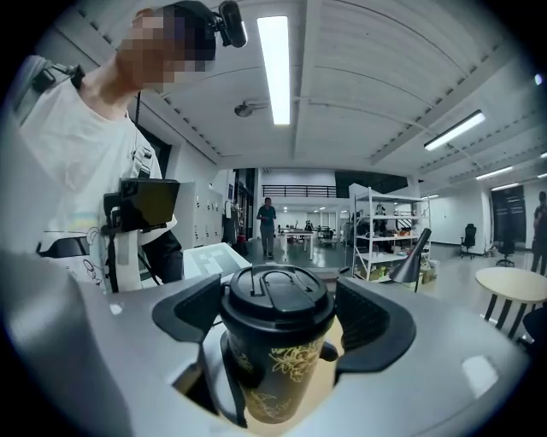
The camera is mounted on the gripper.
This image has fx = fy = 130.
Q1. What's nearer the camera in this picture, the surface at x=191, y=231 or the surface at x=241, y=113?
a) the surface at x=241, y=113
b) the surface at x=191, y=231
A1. a) the surface at x=241, y=113

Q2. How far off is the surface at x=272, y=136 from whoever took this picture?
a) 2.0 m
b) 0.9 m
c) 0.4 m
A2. a) 2.0 m

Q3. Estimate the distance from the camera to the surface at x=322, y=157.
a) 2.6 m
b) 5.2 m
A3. a) 2.6 m

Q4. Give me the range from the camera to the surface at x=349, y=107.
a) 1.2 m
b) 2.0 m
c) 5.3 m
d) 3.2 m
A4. a) 1.2 m

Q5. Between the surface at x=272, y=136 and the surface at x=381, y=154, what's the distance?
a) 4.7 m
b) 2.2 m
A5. b) 2.2 m

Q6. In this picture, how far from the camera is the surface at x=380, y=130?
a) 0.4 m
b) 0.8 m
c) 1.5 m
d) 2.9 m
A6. c) 1.5 m

